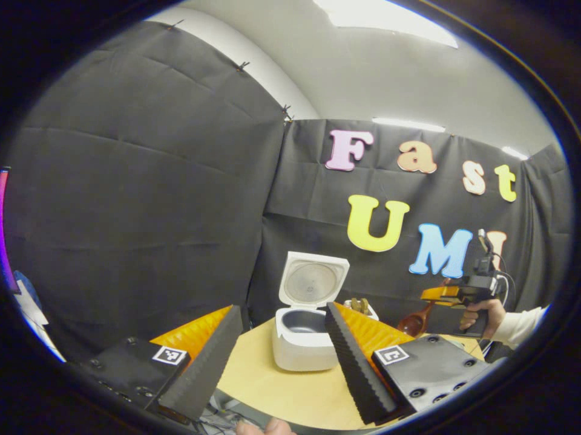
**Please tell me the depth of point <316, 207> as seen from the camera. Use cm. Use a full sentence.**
Point <316, 207> has a depth from the camera of 117.8 centimeters.

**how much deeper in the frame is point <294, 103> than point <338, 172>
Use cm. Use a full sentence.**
Subtracting the depth of point <338, 172> from that of point <294, 103> gives 126.5 centimeters.

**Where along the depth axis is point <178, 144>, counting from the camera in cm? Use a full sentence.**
In camera coordinates, point <178, 144> has a depth of 65.8 centimeters.

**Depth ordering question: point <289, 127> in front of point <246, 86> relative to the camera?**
No

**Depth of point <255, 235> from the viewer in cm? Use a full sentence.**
The camera sees point <255, 235> at a depth of 121.4 centimeters.

